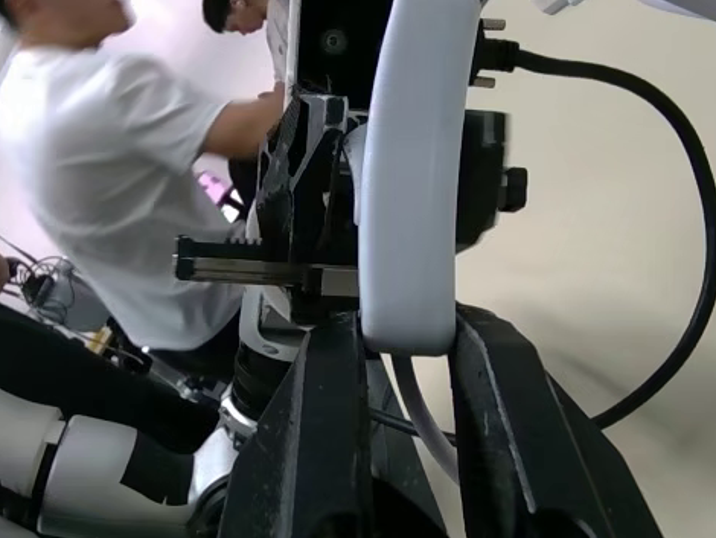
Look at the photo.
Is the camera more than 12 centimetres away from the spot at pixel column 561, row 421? no
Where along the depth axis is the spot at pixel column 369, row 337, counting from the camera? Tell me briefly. 8.5 centimetres or so.
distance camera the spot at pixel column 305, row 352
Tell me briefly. Roughly 7.7 centimetres.
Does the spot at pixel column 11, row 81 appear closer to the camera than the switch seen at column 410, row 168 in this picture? no
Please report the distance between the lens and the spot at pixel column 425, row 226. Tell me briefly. Estimated at 8.4 centimetres.
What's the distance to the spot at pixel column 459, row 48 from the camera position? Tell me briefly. Estimated at 8.9 centimetres.
